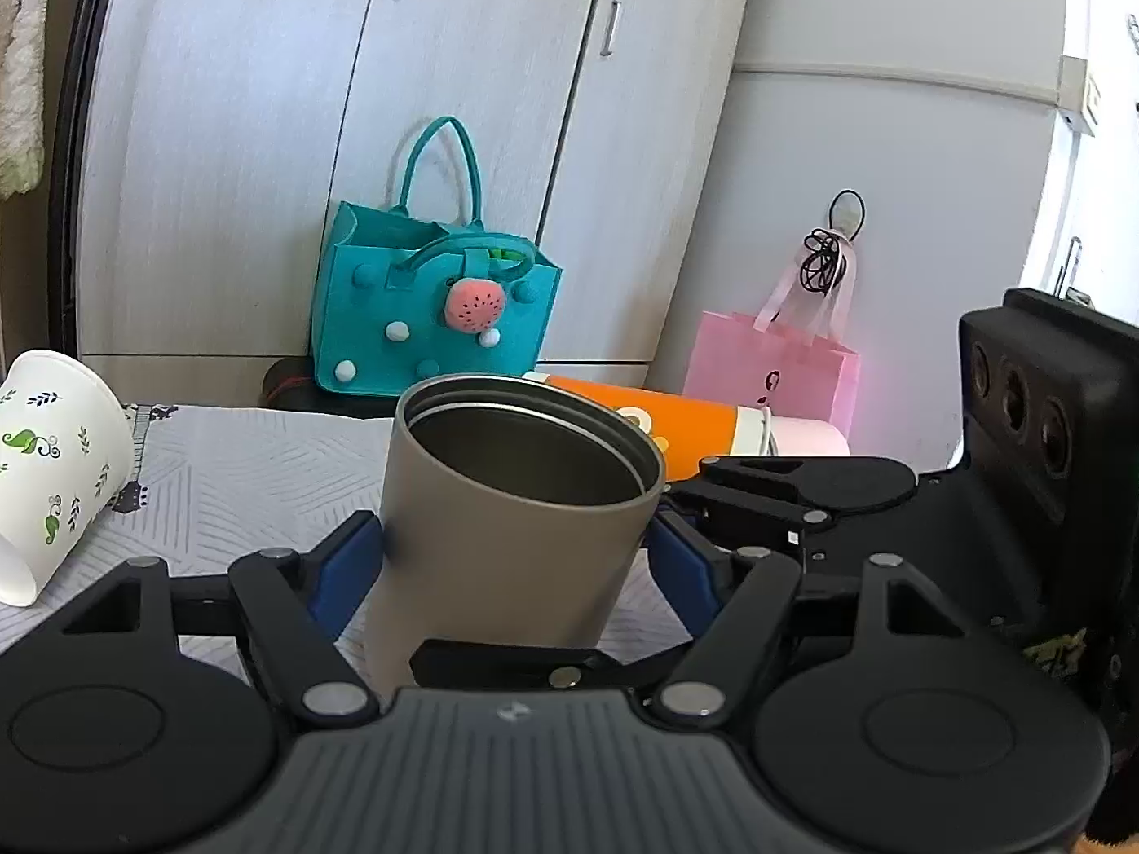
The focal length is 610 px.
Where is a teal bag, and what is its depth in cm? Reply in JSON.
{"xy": [434, 319], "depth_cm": 71.8}
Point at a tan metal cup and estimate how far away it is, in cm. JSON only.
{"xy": [515, 530], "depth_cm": 13.2}
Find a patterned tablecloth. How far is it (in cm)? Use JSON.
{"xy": [242, 482], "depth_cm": 26.9}
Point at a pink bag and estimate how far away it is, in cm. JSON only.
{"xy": [780, 376], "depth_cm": 87.0}
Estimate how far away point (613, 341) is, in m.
1.157
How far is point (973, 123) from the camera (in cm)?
61.5
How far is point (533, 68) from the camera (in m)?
0.840
